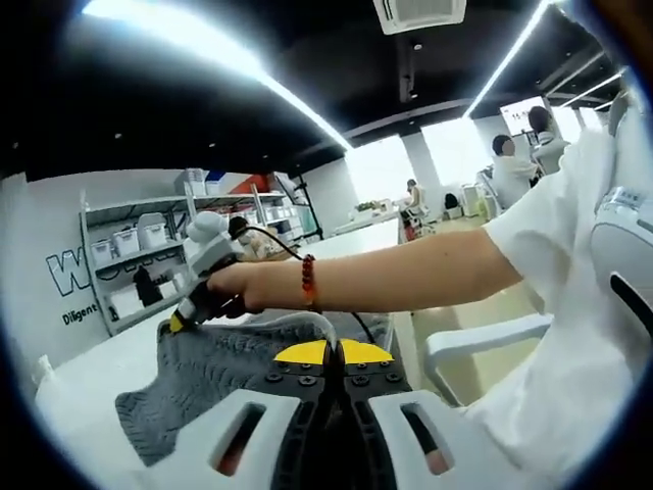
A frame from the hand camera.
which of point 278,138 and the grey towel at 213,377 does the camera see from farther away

point 278,138

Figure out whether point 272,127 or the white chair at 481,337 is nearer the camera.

white chair at 481,337

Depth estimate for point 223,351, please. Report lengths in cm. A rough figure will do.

18

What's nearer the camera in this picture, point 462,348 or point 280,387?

point 280,387

